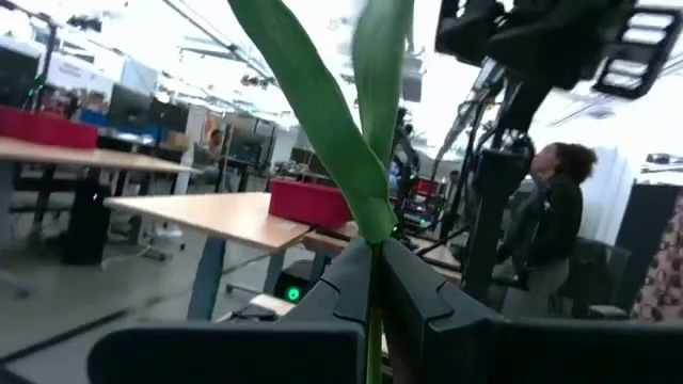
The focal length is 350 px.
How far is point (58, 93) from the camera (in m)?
3.36
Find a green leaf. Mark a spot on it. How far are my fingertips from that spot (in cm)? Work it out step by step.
Where the fingertips would meet: at (375, 255), depth: about 11.0 cm
Green leaf: at (267, 19), depth: about 8.6 cm
Ahead = object depth - fingertip depth = 8.6 - 11.0 = -2.4 cm
Right of the fingertips: about -2.9 cm
Down from the fingertips: about -6.3 cm
Straight-line distance = sqrt(ahead^2 + right^2 + down^2) = sqrt((-2.4)^2 + (-2.9)^2 + (-6.3)^2) = 7.3 cm
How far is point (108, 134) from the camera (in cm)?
357.3
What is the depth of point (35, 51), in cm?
320.4
